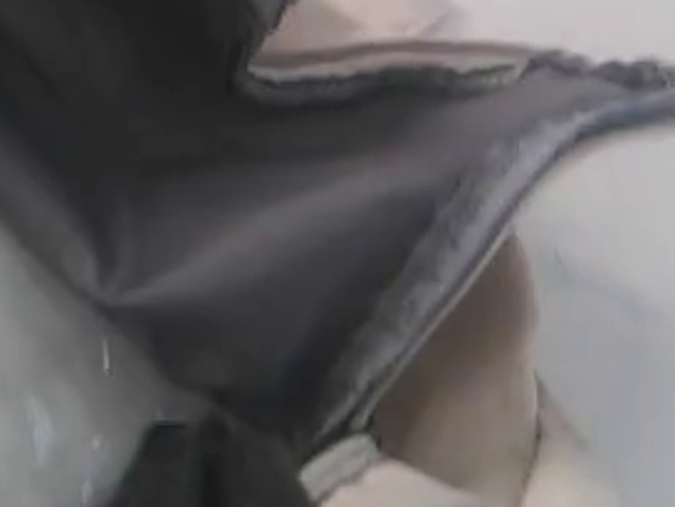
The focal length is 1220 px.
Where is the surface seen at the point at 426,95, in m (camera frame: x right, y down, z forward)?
(0.022, -0.040, 0.312)

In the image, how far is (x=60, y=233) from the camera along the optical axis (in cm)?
34.3

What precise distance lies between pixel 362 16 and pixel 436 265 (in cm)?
24.8

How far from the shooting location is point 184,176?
1.066ft

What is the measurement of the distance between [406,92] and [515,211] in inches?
2.15

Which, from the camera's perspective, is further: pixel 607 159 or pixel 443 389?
pixel 607 159

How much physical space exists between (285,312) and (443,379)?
0.139ft

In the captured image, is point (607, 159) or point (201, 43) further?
point (607, 159)

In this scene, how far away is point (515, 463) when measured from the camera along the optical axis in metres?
0.299

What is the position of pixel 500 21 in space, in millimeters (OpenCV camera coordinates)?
(69, -99, 524)

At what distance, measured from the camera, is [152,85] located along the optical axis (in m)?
0.331

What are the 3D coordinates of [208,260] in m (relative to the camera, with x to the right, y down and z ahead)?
(-0.032, 0.002, 0.303)

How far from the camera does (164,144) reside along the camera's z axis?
12.99 inches

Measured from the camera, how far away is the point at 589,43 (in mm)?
533

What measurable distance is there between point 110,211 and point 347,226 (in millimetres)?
83

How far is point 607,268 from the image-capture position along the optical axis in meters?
0.500

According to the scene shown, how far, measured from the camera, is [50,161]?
346mm

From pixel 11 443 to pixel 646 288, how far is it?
273 mm

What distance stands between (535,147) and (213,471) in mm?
185

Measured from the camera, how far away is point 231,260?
29.9 centimetres
